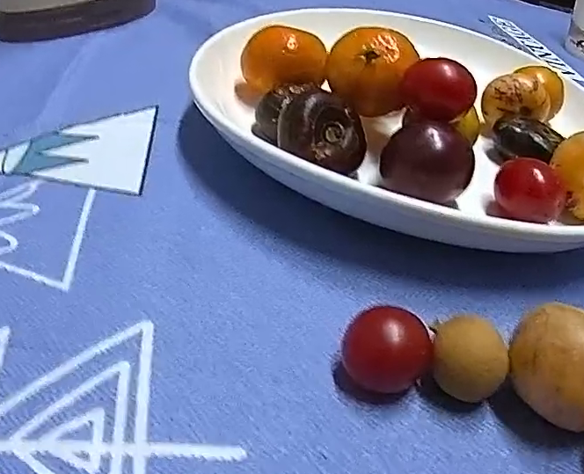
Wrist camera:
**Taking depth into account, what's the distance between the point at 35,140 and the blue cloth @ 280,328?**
19.0 cm.

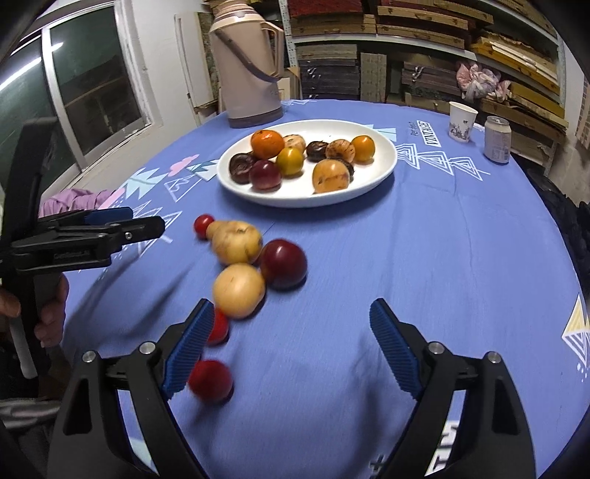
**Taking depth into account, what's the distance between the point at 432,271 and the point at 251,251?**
16.6 cm.

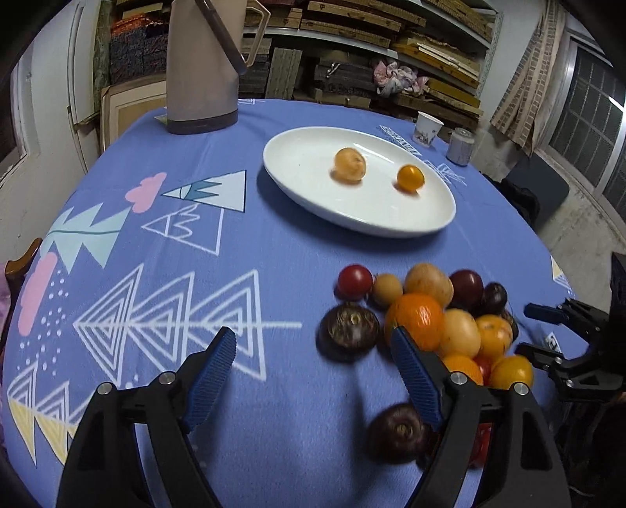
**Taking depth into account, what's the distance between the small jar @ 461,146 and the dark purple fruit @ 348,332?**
57.9 cm.

